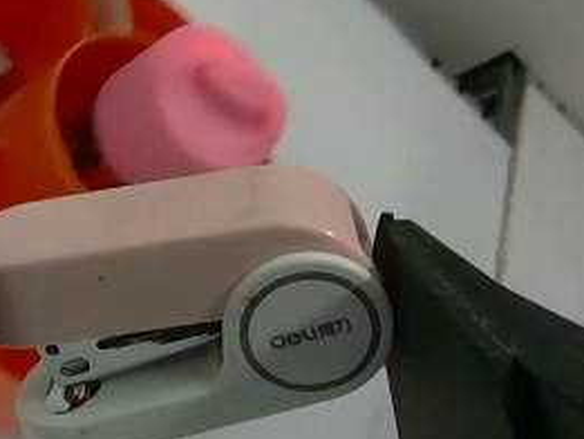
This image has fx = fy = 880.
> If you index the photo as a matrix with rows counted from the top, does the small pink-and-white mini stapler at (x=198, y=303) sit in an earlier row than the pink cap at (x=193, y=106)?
no
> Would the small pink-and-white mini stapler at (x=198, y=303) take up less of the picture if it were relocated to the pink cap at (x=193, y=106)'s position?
yes
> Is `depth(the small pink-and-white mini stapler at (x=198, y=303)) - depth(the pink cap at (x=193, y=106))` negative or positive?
negative
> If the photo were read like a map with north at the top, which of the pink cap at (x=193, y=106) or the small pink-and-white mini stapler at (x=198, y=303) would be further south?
the small pink-and-white mini stapler
